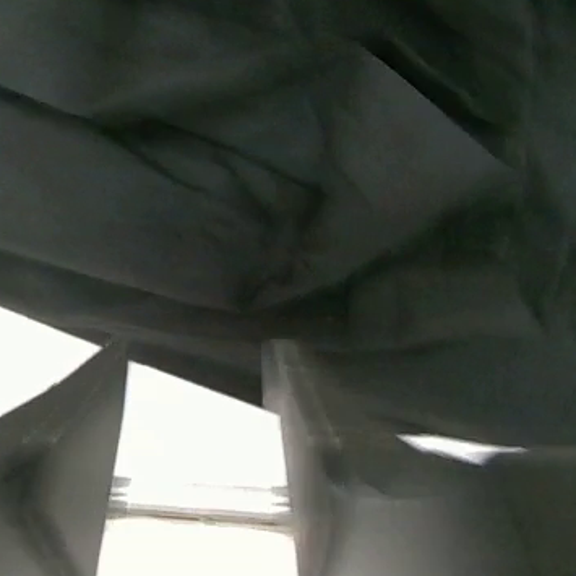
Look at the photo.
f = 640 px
From the tips of the fingers, how far forward along the approach axis is the wrinkled trousers at (x=202, y=128) (cm)? Round it.
Approximately 13 centimeters
